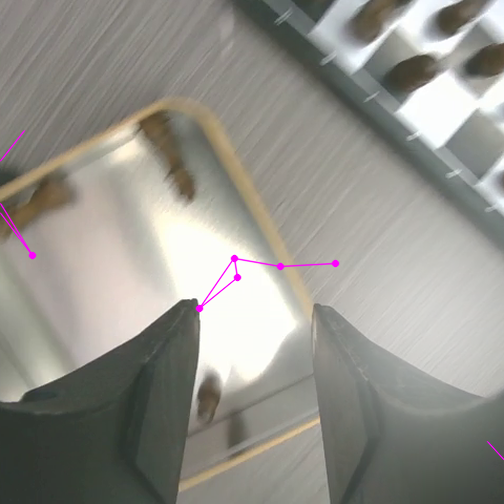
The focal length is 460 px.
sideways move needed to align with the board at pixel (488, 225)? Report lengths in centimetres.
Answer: right 13.7
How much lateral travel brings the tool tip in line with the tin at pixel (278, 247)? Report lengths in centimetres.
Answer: right 1.4
